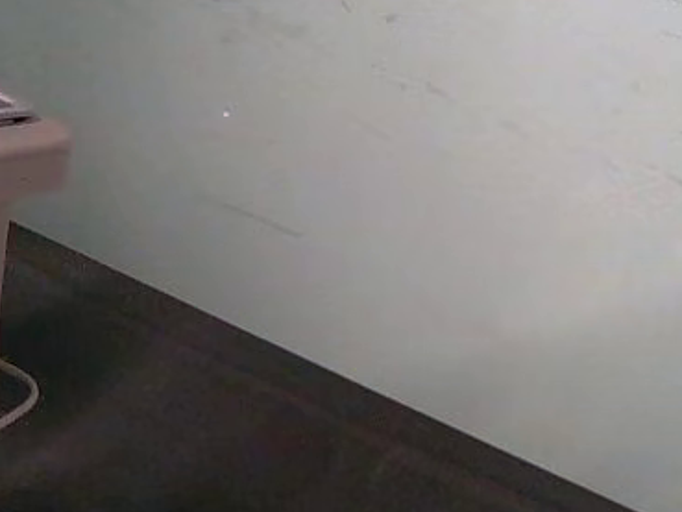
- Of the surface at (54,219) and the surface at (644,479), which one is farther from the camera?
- the surface at (54,219)
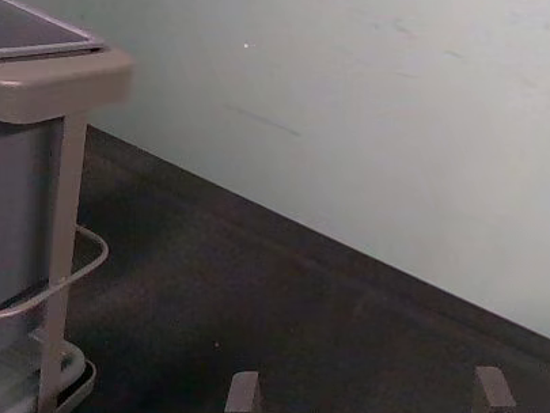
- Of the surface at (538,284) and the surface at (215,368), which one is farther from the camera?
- the surface at (538,284)
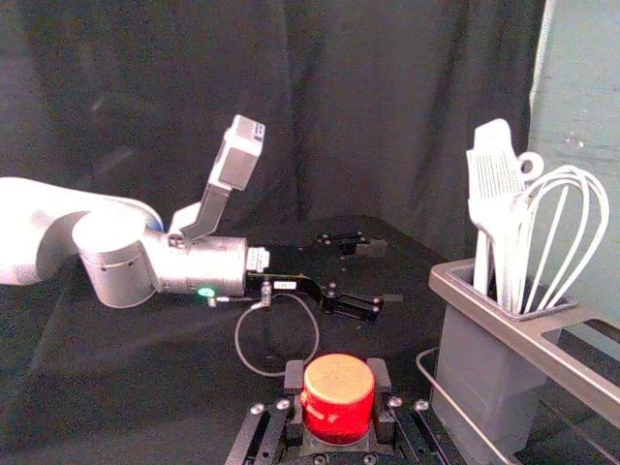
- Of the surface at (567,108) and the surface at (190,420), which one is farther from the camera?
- the surface at (567,108)
